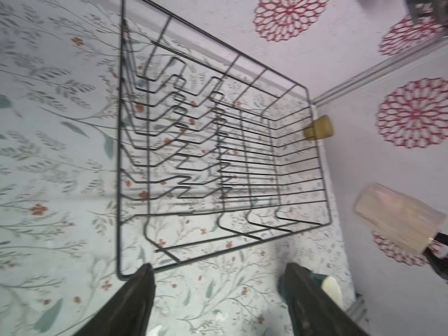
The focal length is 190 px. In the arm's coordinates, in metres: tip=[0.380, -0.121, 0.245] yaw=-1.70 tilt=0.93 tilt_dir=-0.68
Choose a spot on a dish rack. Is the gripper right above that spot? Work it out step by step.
Dish rack: at (221, 183)
Going straight down, the gripper lands at: (125, 242)
Error right in the picture ~ 0.179 m
Error up in the picture ~ 0.105 m
Picture right, in the arm's axes = (cos(yaw), sin(yaw)) = (cos(-1.70), sin(-1.70)) = (-0.129, -0.992)
Picture up, in the arm's axes = (-sin(yaw), cos(yaw)) = (0.992, -0.129)
Move = error right * picture right + error up * picture up = 0.179 * (-0.129, -0.992) + 0.105 * (0.992, -0.129) = (0.081, -0.191) m
New position = tip + move = (0.380, -0.121) + (0.081, -0.191) = (0.461, -0.312) m
Length of the move = sqrt(0.081**2 + (-0.191)**2) = 0.207 m
Lined up (within 0.02 m)? 0.207 >= 0.02, so no
